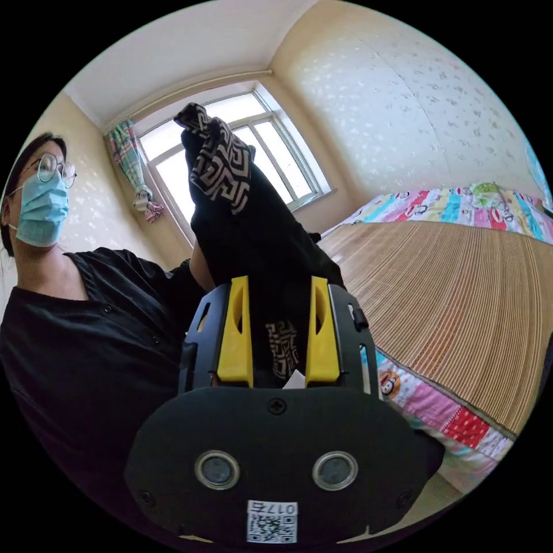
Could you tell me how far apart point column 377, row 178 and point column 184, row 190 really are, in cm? Around 213.7 centimetres
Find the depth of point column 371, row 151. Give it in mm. Around 1209 millimetres
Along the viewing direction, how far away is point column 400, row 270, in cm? Around 53.1 centimetres
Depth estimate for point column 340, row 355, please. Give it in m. Around 0.065 metres
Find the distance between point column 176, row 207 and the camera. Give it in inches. Around 55.2 inches
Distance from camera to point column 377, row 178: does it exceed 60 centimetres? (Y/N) Y
